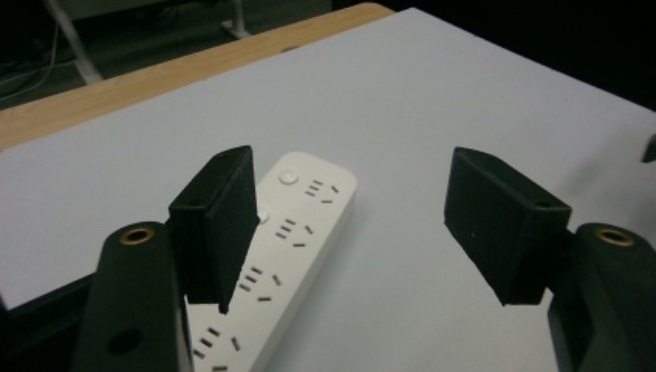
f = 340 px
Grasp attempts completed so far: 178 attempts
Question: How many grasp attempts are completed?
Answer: 178 attempts

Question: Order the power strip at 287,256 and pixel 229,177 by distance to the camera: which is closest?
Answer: pixel 229,177

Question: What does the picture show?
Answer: A robot gripper's open dark jaws are above a pale surface with a white power strip on it.

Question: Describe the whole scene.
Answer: A white power strip lies on a pale, flat surface between two dark gripper jaws. A strip of light wood runs along the edge of the surface. The background beyond it is dark, with some pale legs and a cable visible at the upper left.

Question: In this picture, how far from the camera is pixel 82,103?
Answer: 14.7 in

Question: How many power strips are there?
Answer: Just one

